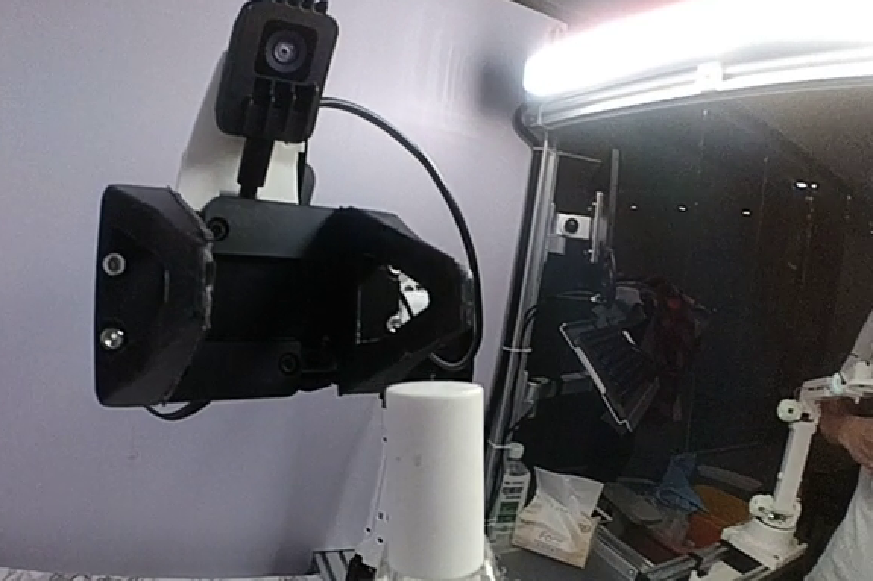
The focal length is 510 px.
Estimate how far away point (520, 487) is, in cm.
86.8
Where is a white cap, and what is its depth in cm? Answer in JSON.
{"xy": [431, 417], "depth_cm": 7.5}
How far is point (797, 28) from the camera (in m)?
0.316
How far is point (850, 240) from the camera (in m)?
2.957
